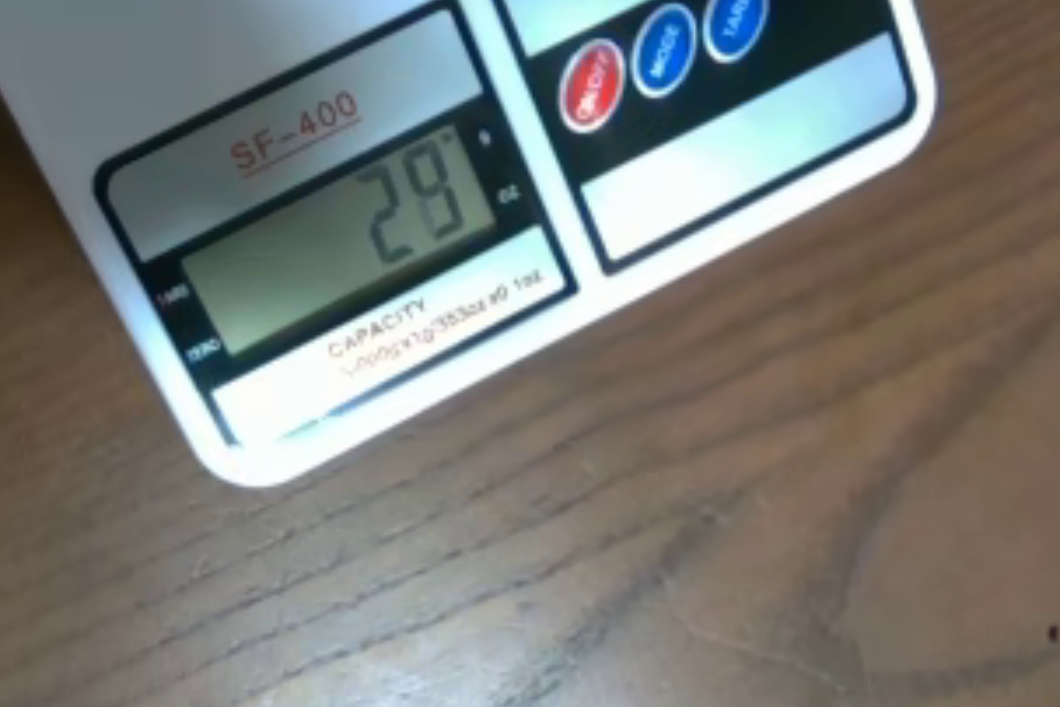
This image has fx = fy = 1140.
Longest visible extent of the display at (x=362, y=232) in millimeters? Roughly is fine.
51
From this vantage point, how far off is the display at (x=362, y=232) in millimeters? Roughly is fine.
192
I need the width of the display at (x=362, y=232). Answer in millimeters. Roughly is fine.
18
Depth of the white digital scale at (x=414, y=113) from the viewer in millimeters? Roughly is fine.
189
